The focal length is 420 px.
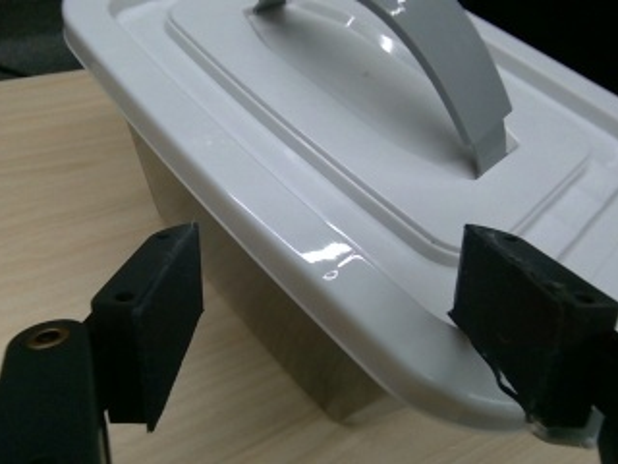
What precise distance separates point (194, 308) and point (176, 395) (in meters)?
0.143

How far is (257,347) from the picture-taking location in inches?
9.18

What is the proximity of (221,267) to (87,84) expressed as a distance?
236 millimetres

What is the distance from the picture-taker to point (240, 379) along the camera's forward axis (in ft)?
0.725

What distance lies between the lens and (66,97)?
1.095ft

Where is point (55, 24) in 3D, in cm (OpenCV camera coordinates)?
(-92.9, -76.0, 148.8)

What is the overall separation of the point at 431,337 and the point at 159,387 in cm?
6.1

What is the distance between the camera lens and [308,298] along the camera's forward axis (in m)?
0.111

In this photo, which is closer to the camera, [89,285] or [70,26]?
[70,26]

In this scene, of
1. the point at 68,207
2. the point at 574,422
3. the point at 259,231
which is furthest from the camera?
the point at 68,207

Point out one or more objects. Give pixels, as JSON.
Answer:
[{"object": "grey handle", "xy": [449, 66]}]

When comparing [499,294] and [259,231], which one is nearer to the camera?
[499,294]

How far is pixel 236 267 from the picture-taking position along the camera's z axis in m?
0.209

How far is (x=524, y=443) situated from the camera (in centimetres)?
22.7

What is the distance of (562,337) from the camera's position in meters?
0.069

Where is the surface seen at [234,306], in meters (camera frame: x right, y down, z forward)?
(-0.043, 0.043, 0.241)

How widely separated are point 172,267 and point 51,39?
175.6cm

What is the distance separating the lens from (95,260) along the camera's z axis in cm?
24.8
